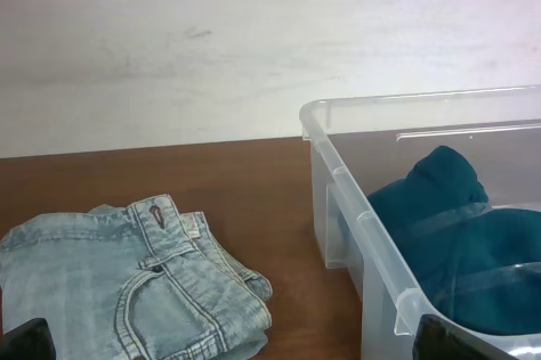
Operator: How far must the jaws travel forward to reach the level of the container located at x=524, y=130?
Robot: Estimated 11.1 inches.
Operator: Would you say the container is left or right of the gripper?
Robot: Hmm, right.
